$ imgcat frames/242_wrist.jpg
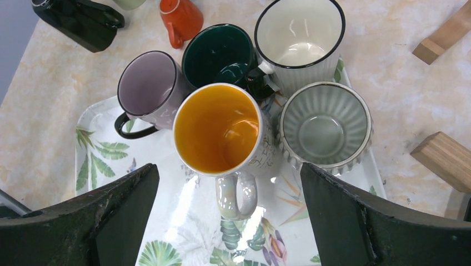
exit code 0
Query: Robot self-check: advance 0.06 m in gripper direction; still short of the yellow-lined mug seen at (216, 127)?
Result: yes
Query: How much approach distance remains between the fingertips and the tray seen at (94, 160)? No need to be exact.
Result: 0.15 m
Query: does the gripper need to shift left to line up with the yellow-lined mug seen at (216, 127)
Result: yes
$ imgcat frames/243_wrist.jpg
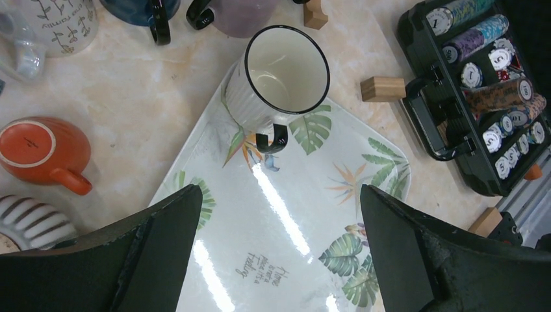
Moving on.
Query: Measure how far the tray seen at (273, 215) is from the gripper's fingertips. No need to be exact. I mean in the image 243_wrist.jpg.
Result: 0.20 m
